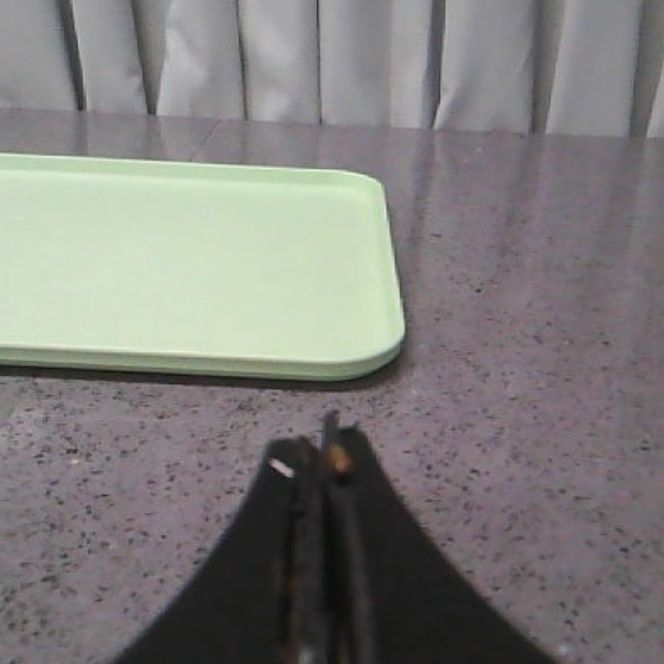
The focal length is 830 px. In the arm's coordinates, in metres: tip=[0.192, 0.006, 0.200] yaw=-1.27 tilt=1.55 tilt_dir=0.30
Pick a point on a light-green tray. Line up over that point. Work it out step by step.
Light-green tray: pixel (65, 261)
Where the gripper would land: below the picture
Error right in the picture ≈ -0.125 m
Error up in the picture ≈ 0.295 m
Picture right, in the arm's axes = (cos(yaw), sin(yaw)) = (cos(-1.27), sin(-1.27)) = (0.296, -0.955)
Picture up, in the arm's axes = (-sin(yaw), cos(yaw)) = (0.955, 0.296)
Move = error right × picture right + error up × picture up = -0.125 × (0.296, -0.955) + 0.295 × (0.955, 0.296) = (0.245, 0.207) m
New position = tip + move = (0.192, 0.006) + (0.245, 0.207) = (0.437, 0.213) m
Distance to move = √(0.245² + 0.207²) = 0.321 m
Already lined up (within 0.02 m)? 0.321 ≥ 0.02, so no
